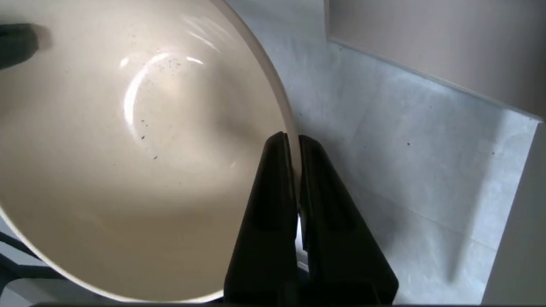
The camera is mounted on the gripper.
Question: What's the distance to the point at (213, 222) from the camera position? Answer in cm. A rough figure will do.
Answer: Around 17 cm.

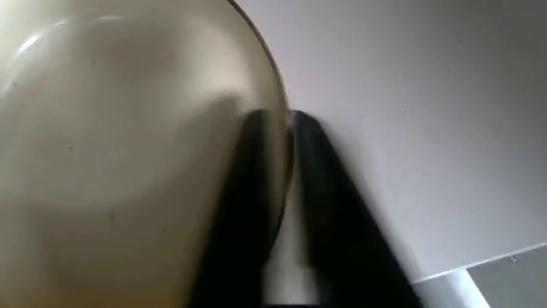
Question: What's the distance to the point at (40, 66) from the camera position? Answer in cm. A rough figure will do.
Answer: Around 17 cm.

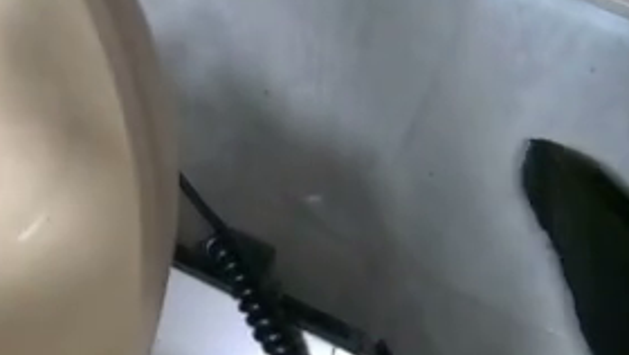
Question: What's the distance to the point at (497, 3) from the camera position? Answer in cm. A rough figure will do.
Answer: Around 69 cm.

